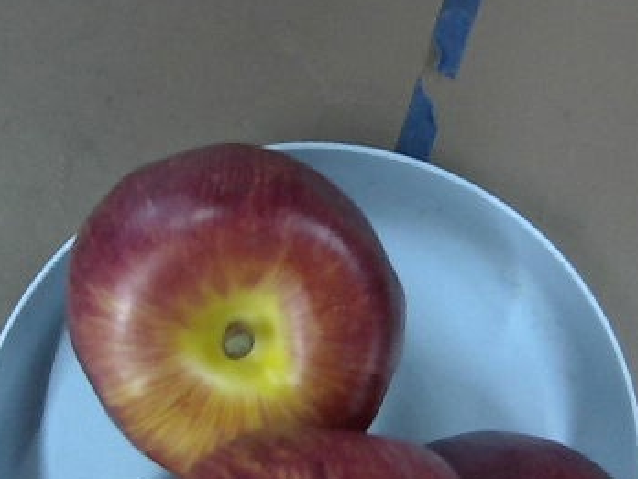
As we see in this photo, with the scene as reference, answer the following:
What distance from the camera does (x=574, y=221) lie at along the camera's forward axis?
0.244 metres

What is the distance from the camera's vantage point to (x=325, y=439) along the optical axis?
14.4cm

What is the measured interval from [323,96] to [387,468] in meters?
0.129

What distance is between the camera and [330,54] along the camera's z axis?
0.238 m

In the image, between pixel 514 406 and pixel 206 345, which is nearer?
pixel 206 345

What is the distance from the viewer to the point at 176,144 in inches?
9.40

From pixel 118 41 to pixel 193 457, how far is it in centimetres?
12.1

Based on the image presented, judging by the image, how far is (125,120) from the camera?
0.237 meters

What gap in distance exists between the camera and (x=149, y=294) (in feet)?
0.565

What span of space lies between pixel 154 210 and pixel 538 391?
0.413ft

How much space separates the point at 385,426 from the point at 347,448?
0.105 metres

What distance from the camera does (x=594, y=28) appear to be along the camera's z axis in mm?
241

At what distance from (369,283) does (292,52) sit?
0.088 m

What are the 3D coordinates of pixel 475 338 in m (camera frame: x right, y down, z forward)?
(0.044, 0.028, 0.240)

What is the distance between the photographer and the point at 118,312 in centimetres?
17.4

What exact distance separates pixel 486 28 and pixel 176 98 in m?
0.089

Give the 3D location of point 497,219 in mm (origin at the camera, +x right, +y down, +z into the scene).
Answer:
(47, -5, 224)

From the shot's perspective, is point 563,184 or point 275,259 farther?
point 563,184

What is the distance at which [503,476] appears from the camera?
0.636 ft

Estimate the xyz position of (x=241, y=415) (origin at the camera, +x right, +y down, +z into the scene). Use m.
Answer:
(-0.016, 0.036, 0.174)

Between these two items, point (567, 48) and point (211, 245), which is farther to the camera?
point (567, 48)
